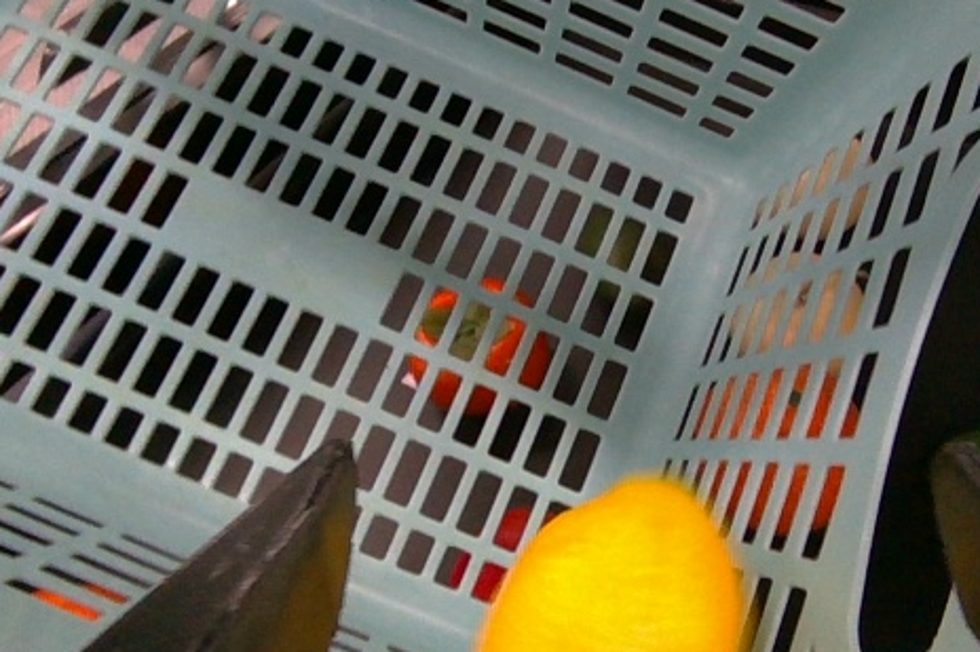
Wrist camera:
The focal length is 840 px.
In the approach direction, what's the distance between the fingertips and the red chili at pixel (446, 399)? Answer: 18.4 cm
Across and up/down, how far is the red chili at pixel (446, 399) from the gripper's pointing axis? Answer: 5.7 cm to the left, 13.2 cm down
